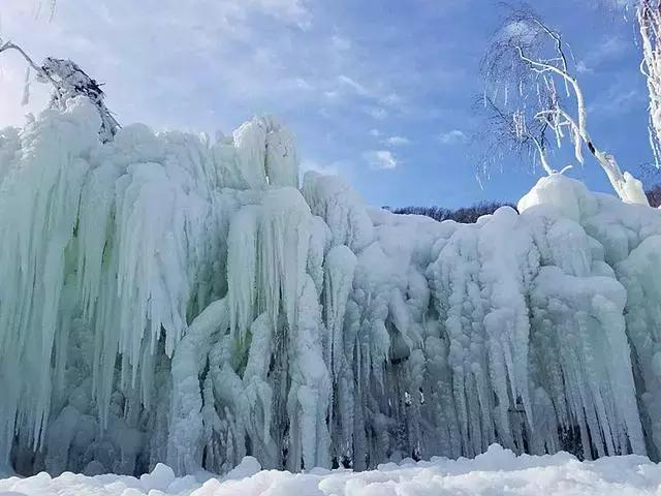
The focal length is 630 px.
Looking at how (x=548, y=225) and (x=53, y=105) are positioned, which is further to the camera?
(x=53, y=105)

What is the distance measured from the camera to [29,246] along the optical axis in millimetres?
5922

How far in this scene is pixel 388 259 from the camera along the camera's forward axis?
7.10 m

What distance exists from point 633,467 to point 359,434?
12.4 feet

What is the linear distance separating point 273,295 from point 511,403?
305 centimetres

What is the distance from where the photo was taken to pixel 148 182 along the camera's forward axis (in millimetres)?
6078

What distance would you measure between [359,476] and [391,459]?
4.41 m

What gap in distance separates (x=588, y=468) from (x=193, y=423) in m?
3.60

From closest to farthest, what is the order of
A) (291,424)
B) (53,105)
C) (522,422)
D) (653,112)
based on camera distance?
(291,424)
(522,422)
(53,105)
(653,112)

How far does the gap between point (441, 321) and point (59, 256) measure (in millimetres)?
4004

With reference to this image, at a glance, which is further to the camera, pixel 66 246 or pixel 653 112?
pixel 653 112

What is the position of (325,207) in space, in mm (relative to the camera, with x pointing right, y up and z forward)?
(-54, 474, 7336)

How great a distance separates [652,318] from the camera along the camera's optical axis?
21.9 ft

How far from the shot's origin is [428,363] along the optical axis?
6.96 metres

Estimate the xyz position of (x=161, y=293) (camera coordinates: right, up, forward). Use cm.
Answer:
(-156, -43, 585)

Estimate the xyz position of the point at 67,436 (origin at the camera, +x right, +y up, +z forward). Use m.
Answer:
(-2.78, -1.99, 6.68)

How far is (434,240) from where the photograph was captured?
7.53 meters

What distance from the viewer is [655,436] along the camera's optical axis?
6.47 m

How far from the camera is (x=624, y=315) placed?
6785 millimetres

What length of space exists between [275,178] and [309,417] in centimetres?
283

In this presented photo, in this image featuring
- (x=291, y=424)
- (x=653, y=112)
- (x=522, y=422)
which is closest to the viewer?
(x=291, y=424)

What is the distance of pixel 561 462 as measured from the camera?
169 inches

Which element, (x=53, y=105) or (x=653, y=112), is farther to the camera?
(x=653, y=112)
